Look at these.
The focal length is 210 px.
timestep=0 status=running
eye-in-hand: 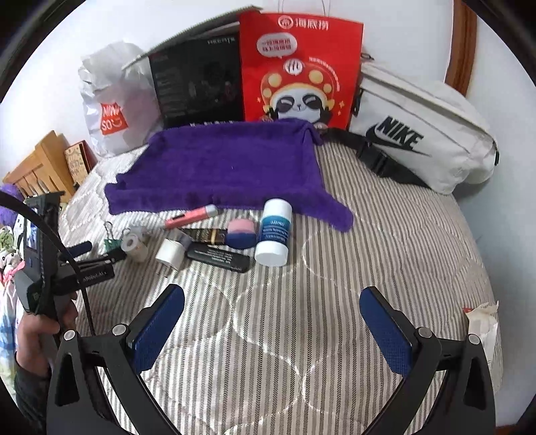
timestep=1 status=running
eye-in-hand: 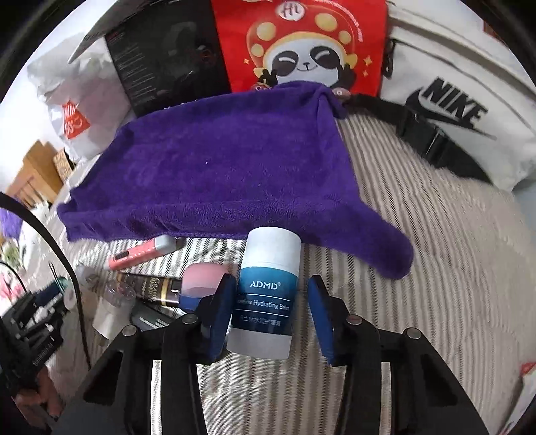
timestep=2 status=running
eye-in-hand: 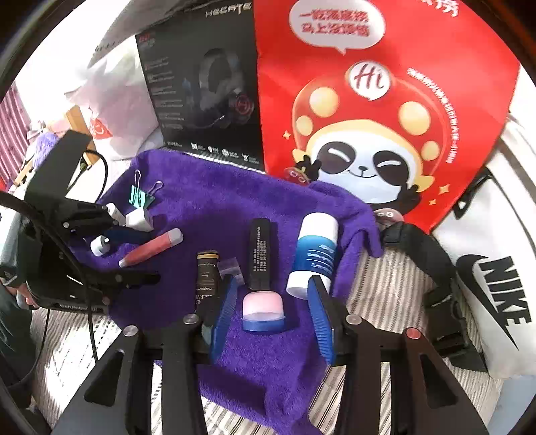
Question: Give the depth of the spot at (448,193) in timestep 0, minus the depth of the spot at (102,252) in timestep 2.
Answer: 11.6cm

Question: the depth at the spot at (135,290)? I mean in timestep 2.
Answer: 18.0cm

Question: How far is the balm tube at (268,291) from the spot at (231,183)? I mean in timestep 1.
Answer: 11.8cm

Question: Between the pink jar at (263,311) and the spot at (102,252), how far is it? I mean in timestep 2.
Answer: 21.7cm

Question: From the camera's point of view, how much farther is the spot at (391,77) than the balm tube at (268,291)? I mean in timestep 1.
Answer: 9.7cm

